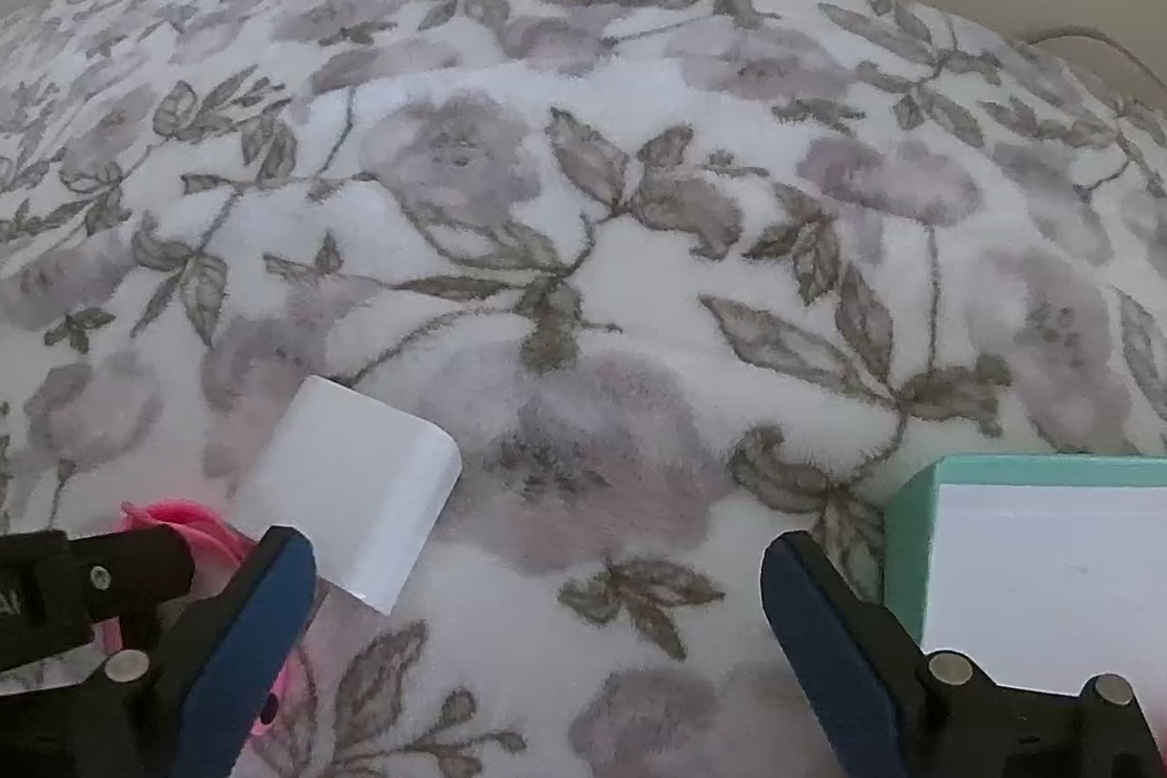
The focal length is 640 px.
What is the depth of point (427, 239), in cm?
19.3
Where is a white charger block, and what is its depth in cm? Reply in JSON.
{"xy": [361, 475], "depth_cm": 12.9}
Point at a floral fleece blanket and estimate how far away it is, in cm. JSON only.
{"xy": [709, 249], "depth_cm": 18.5}
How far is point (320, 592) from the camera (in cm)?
14.5
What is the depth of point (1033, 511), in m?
0.126
